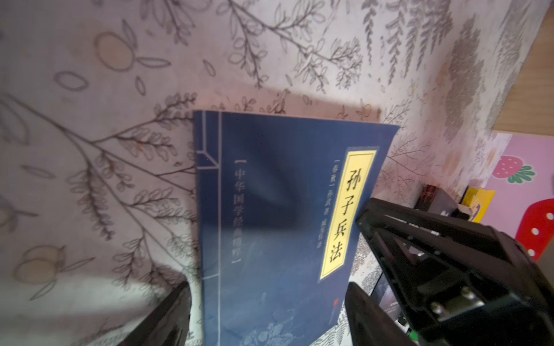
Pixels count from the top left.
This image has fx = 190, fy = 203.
Prompt: Tell me the sideways distance I'd have to cover to line up with the yellow label at [358, 162]. I need it in centimetres.
Response: 6.0 centimeters right

Prompt: In this image, how far are the gripper's fingertips from the blue portrait book (centimetres)?
Response: 5.4 centimeters

Prompt: How much should the hand move up or down, in its own frame, to line up with the yellow label at [358, 162] (centimetres)?
Response: 3.8 centimeters up

Prompt: How far in the gripper's pointing direction does the yellow label at [358, 162] lie beyond the fingertips (centimetres)?
Response: 6.0 centimeters

